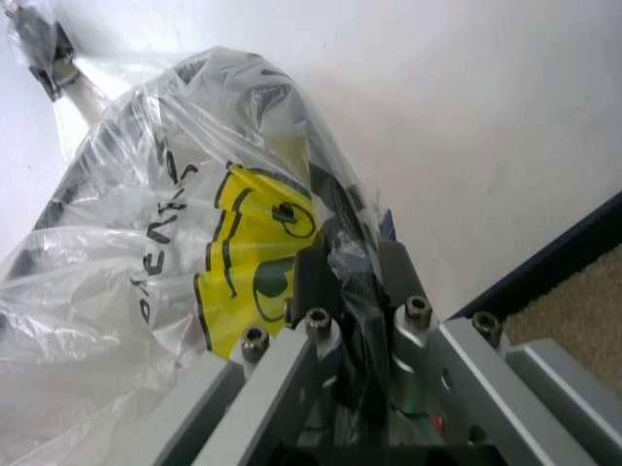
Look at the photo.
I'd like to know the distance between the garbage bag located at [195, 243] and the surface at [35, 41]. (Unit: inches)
approx. 13 inches
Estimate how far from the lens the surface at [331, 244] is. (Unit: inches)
approx. 5 inches
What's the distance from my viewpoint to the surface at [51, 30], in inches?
approx. 13 inches
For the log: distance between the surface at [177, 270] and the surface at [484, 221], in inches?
approx. 16 inches
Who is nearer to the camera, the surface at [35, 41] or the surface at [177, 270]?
the surface at [177, 270]
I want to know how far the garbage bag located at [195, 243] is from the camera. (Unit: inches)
approx. 6 inches
